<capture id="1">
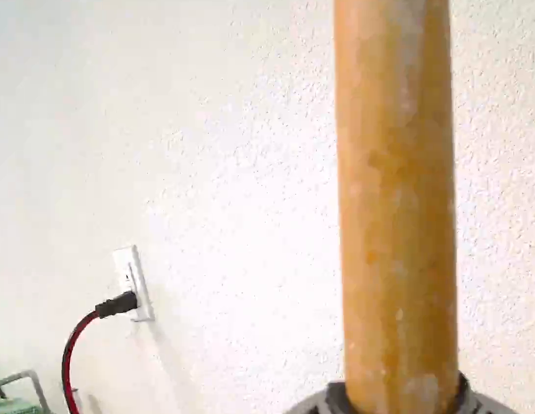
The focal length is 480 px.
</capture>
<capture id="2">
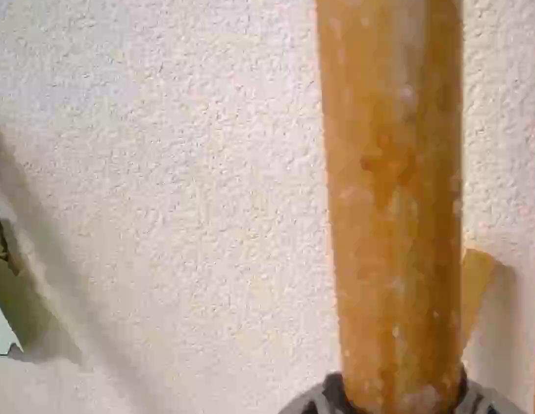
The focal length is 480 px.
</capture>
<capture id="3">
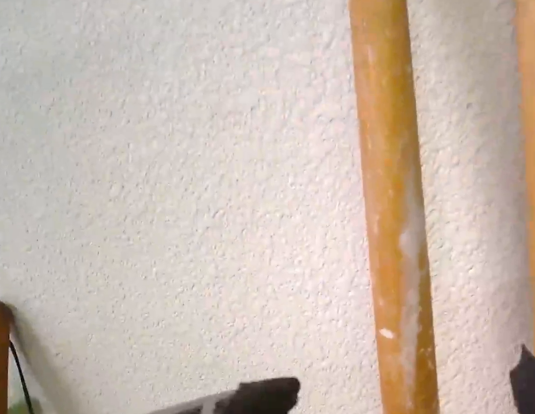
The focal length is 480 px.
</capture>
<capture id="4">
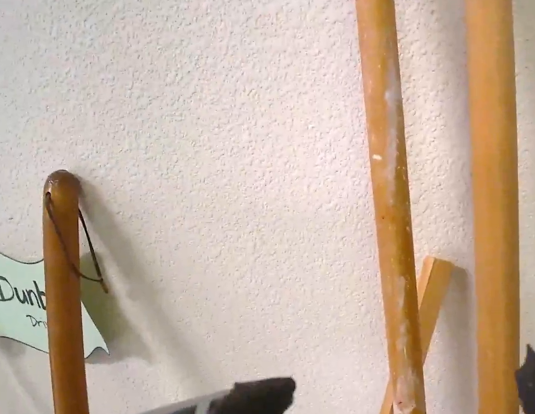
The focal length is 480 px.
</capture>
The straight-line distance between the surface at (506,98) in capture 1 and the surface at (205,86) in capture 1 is 35.8 centimeters.
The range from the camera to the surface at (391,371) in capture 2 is 8.6 centimeters.
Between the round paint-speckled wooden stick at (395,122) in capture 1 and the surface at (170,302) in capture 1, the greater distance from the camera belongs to the surface at (170,302) in capture 1.
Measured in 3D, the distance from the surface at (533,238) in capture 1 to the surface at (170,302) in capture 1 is 52.0 centimeters.
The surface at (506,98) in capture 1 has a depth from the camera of 34.0 centimeters.
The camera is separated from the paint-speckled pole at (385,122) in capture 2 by 7.7 centimeters.
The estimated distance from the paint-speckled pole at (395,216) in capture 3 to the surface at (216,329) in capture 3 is 18.1 centimeters.
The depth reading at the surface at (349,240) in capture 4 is 41.6 centimeters.
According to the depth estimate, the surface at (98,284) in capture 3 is 34.4 centimeters from the camera.
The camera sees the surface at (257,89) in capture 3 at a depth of 27.1 centimeters.
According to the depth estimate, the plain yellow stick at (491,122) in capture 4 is 27.6 centimeters from the camera.
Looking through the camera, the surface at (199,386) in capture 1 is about 69.5 centimeters away.
